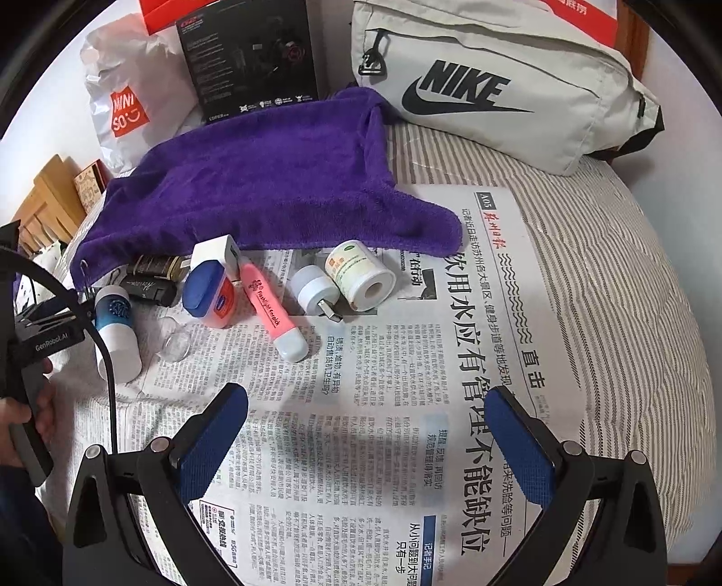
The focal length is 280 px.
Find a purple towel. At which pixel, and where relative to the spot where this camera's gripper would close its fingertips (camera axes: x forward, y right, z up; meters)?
[271, 180], offset (0.101, -0.091, 0.155)

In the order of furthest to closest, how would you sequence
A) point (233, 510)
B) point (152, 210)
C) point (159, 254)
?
point (152, 210), point (159, 254), point (233, 510)

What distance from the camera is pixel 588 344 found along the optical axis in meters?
0.141

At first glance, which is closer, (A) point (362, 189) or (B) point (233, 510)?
(B) point (233, 510)

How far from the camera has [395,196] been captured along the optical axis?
157mm

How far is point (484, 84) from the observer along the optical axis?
195mm

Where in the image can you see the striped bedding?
(632,271)

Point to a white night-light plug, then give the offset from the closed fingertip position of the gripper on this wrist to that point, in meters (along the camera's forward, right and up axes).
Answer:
[316, 289], offset (0.018, -0.028, 0.046)

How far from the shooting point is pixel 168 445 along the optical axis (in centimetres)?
6.0

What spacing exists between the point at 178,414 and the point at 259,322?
0.077 m

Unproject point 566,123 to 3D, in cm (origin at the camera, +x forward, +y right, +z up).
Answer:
(18.0, 20.2, 18.7)

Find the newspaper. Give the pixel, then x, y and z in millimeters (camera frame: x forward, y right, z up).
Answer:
(406, 406), at (129, 19, -48)

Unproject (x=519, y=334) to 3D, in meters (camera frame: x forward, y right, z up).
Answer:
(0.147, 0.090, -0.016)

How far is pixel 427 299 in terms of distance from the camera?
16.5cm

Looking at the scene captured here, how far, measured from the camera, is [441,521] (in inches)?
4.01

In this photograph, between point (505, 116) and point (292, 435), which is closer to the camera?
point (292, 435)

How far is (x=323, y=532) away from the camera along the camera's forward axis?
0.101 m

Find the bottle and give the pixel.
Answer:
(115,329)

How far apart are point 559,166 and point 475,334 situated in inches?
9.79

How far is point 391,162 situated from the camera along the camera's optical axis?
244mm

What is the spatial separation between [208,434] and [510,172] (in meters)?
0.318

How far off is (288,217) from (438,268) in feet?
0.339

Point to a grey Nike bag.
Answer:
[497, 77]
